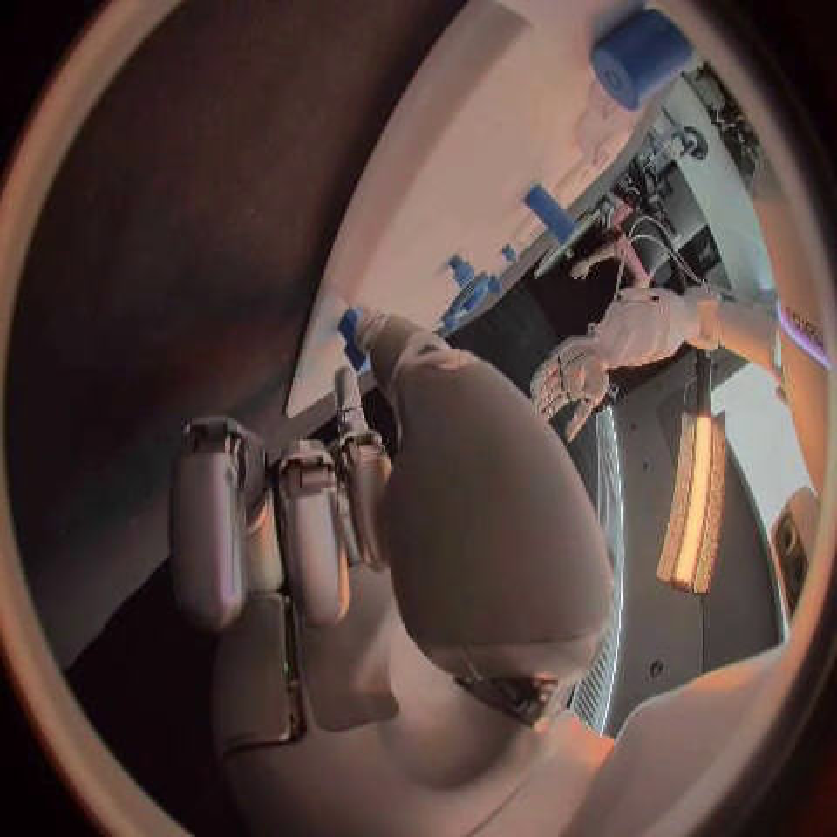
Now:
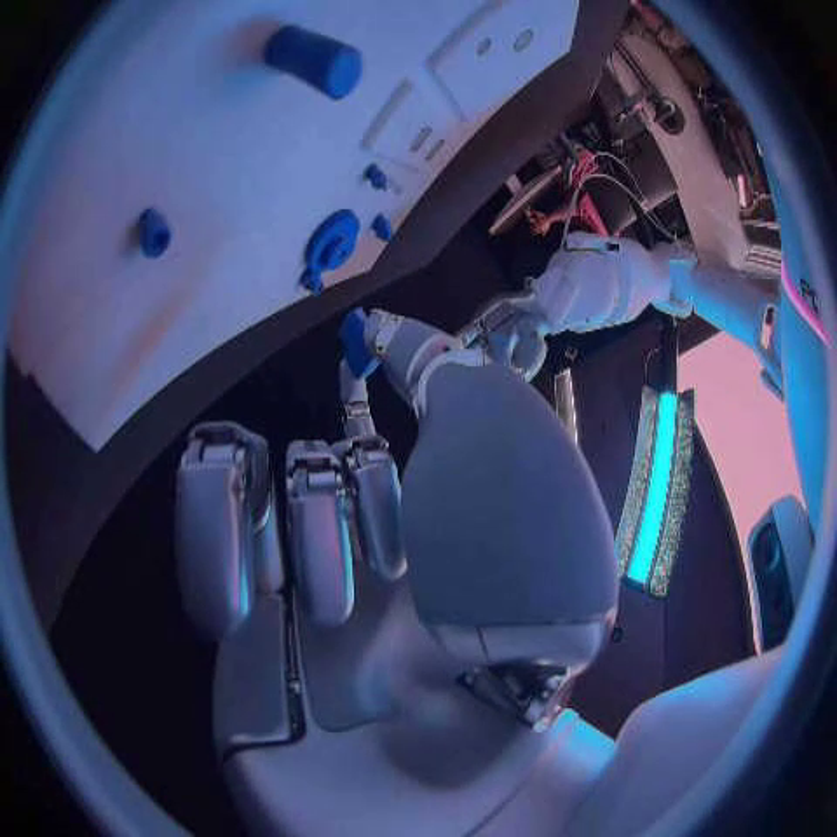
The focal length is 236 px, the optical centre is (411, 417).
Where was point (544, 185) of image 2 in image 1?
[585, 229]
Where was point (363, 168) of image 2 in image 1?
[503, 245]
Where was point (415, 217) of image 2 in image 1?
[504, 273]
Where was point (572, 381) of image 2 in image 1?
[614, 418]
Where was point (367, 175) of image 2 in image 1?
[501, 249]
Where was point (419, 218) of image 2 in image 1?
[505, 273]
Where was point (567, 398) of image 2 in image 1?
[609, 436]
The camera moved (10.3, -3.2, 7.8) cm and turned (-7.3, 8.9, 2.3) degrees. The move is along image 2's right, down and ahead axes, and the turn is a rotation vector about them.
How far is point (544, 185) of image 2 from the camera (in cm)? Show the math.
Same point in image 1: (585, 229)
Lens distortion: too large to triangulate
Estimated depth ≈ 98.9 cm
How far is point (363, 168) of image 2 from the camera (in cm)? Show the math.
Same point in image 1: (503, 245)
Lens distortion: too large to triangulate
Estimated depth ≈ 14.9 cm
